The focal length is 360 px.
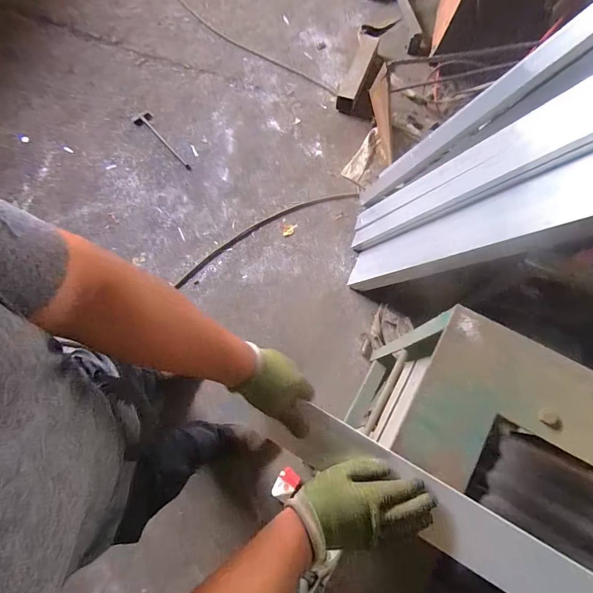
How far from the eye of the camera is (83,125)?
1.620 m

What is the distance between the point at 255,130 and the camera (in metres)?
1.503

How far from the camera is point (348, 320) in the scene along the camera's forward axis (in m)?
1.360

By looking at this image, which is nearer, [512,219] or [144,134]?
[512,219]

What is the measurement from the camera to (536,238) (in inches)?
28.51

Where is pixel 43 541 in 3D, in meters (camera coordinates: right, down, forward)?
(-0.184, 0.178, 0.263)

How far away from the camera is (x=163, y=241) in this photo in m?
1.493

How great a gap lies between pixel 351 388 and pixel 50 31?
83.93 inches

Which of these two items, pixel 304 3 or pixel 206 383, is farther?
pixel 304 3

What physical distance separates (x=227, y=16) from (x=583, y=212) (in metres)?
1.690

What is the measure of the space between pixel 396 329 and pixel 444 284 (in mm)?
230

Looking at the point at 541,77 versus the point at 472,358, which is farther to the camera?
the point at 541,77

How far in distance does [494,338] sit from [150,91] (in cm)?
171.4

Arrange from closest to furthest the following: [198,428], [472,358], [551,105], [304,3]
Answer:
1. [472,358]
2. [551,105]
3. [198,428]
4. [304,3]

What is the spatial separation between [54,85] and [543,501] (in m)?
2.233

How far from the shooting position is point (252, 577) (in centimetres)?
38.6

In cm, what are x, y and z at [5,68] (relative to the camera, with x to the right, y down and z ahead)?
(-138.7, -108.5, 172.3)

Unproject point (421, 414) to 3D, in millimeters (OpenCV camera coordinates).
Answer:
(210, 199, 607)

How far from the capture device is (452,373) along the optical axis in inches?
24.38

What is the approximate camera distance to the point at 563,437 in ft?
1.888

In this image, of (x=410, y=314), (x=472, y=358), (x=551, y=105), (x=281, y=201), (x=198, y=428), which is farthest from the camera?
(x=281, y=201)

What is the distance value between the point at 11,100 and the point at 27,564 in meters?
2.130

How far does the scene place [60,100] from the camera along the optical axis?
164.5 centimetres
